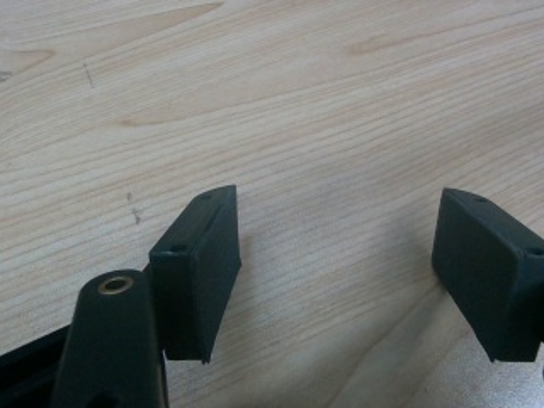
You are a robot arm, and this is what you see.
The distance from the camera to the spot at pixel 209,21 comes out to 6.5 in.
In this photo, of the spot at pixel 391,55 and the spot at pixel 515,228, the more distant one is the spot at pixel 391,55.
The camera sees the spot at pixel 240,160 at a depth of 5.0 in.
Of the pair the spot at pixel 524,284 and the spot at pixel 487,153, the one farther out is the spot at pixel 487,153.
Relative to the camera, the spot at pixel 36,311 sits at a depth of 4.2 in.
